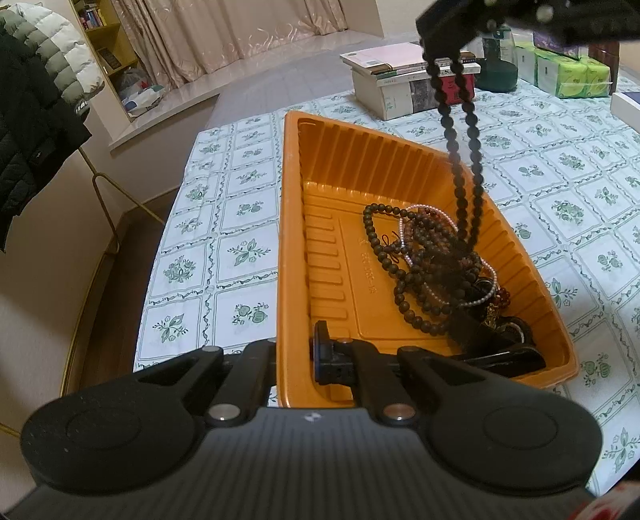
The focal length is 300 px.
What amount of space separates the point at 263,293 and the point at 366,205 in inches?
5.29

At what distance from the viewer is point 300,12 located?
1.431 meters

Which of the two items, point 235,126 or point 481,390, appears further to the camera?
point 235,126

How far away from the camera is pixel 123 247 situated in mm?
1337

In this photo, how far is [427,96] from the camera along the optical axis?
1.520ft

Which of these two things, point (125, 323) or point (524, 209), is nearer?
point (524, 209)

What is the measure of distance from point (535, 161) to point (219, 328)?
17.84 inches

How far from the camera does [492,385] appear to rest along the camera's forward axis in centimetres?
6.2

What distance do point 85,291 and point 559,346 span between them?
1.481 m

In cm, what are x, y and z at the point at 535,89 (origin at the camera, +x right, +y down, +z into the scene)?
(50.3, -36.9, 45.2)

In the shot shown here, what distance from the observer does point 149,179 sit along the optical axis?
135.9 centimetres

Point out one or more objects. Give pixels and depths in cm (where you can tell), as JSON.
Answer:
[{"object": "white box", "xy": [626, 106]}, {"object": "long black bead strand", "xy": [475, 159]}, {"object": "dark green jar", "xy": [496, 68], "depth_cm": 44.8}, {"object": "orange plastic tray", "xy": [320, 168], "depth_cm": 27.7}]

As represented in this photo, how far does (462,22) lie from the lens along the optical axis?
8.9 centimetres

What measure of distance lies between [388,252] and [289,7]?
194.9 centimetres

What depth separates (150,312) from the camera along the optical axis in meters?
0.310

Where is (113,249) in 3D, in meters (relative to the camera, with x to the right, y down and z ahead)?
(-1.019, -0.022, 1.278)

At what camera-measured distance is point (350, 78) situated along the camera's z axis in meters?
0.679

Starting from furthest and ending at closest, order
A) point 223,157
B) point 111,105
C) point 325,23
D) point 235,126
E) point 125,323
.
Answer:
1. point 325,23
2. point 111,105
3. point 125,323
4. point 235,126
5. point 223,157
